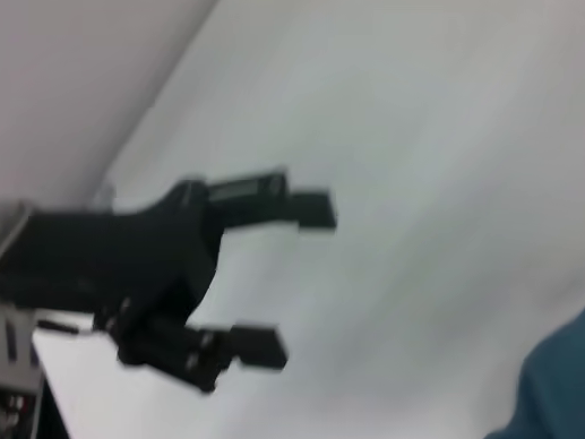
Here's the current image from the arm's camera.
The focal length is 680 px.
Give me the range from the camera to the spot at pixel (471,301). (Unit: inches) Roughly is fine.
14 inches.
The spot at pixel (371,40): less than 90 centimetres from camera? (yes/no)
Yes.
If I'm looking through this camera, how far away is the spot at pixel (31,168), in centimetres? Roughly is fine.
67 centimetres.
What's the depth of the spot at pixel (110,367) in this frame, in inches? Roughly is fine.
21 inches.
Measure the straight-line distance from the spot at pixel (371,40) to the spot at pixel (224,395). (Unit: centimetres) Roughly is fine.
26 centimetres.
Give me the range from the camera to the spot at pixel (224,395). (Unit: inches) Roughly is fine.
18 inches.
